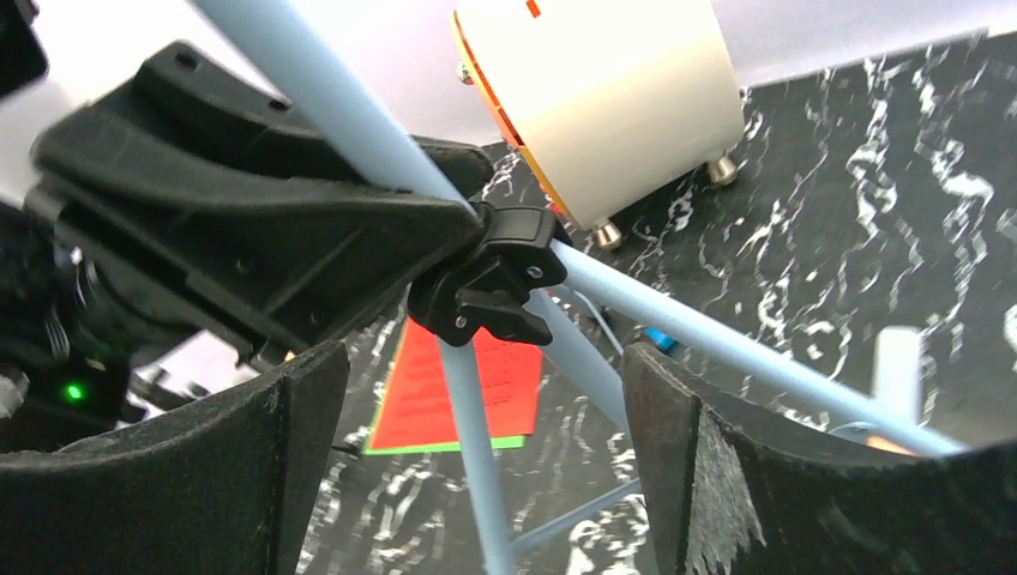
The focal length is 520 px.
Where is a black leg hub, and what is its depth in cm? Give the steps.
Position in the image: (492, 288)
Edges: (426, 270), (558, 282)
Size in pixels = sqrt((558 - 426)^2 + (282 - 270)^2) = 133 px
Physical size ≈ 4.5 cm
Depth = focal length * physical size / size in pixels = 520 * 4.5 / 133 = 17.6 cm
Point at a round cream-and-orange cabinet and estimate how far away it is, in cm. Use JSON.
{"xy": [600, 108], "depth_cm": 40.4}
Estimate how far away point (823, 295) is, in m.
0.392
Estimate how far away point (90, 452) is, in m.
0.073
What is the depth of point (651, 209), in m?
0.546
